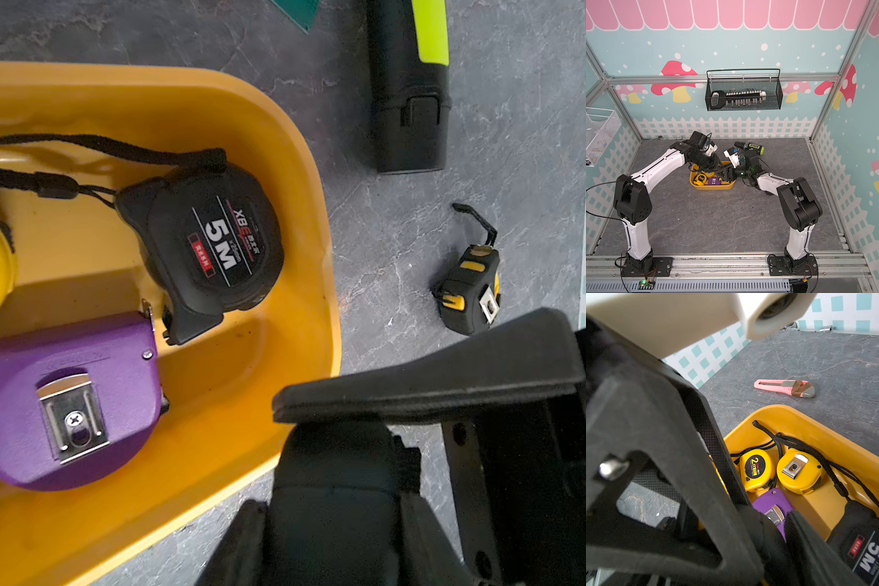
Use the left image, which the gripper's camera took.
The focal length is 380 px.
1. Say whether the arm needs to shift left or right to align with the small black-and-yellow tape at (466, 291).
Right.
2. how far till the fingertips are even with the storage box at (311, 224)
12.1 cm.
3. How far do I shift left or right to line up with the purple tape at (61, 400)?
11.0 cm left.
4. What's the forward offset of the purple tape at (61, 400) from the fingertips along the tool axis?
6.4 cm.
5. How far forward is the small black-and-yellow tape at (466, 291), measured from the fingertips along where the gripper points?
23.4 cm.
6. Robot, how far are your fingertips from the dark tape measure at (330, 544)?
2.4 cm.
